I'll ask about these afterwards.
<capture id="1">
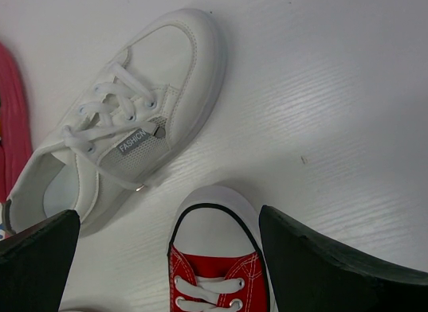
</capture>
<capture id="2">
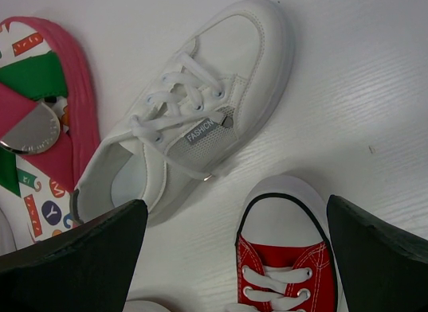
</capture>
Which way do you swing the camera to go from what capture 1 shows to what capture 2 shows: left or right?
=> left
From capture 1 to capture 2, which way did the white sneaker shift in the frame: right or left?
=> right
